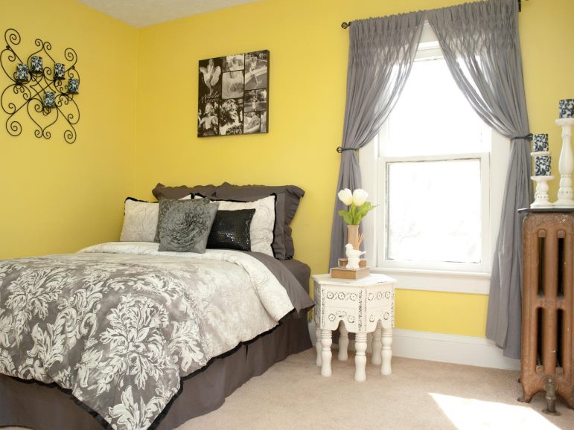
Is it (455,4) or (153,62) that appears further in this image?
(153,62)

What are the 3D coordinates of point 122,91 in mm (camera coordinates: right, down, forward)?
(-1512, -1132, 4414)

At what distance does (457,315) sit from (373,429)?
136 centimetres

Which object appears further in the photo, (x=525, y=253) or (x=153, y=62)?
(x=153, y=62)

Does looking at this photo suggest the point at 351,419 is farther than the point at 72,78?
No

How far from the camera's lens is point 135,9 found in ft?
13.5

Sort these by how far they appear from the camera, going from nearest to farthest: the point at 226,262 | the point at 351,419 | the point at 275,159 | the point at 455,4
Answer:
the point at 351,419
the point at 226,262
the point at 455,4
the point at 275,159

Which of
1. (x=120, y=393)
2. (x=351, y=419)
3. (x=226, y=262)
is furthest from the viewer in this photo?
(x=226, y=262)

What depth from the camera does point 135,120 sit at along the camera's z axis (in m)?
4.56

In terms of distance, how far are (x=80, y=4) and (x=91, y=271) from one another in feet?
9.20

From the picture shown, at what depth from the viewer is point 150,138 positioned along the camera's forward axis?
4.49 metres

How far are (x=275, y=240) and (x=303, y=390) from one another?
3.75 ft

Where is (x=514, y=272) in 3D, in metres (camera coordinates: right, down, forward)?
(1.43, 0.36, 3.04)

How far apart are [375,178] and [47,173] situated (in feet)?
8.21

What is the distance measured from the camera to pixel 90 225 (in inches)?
161

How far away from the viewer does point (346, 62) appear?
3.65 m

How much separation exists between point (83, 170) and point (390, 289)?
8.86 ft

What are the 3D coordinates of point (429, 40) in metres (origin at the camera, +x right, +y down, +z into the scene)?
(1.00, -1.22, 3.36)

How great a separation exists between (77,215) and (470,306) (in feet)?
10.3

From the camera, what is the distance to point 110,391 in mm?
1716

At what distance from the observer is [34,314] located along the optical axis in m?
2.02

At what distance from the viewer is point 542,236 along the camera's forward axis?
2.57 m

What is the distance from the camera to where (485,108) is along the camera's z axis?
3177mm
